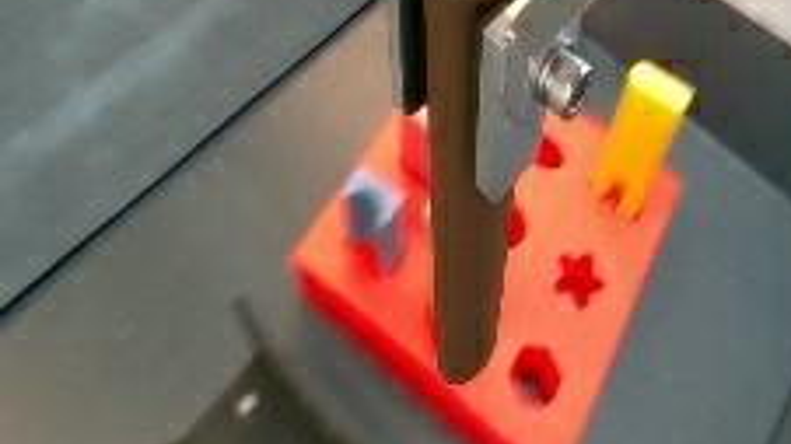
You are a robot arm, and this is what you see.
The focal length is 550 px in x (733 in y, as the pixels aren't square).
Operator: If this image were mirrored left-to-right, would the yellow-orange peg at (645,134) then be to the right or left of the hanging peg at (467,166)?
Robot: Left
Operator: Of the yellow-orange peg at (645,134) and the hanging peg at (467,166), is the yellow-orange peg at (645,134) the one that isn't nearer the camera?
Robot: Yes
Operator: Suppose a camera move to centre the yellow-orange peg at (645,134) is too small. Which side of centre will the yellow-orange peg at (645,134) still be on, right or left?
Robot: Right
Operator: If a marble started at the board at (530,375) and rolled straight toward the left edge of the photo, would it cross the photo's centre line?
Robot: Yes
